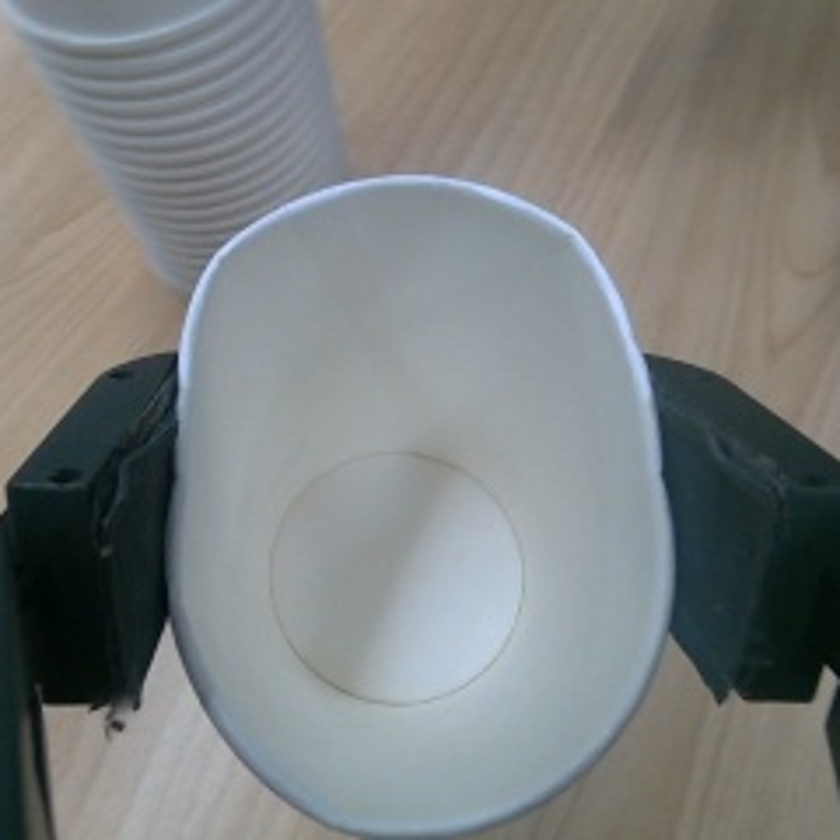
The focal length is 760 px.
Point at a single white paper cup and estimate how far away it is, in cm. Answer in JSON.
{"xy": [421, 526], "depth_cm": 13.2}
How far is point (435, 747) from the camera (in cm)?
9.6
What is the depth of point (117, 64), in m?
0.161
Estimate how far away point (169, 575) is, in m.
0.090
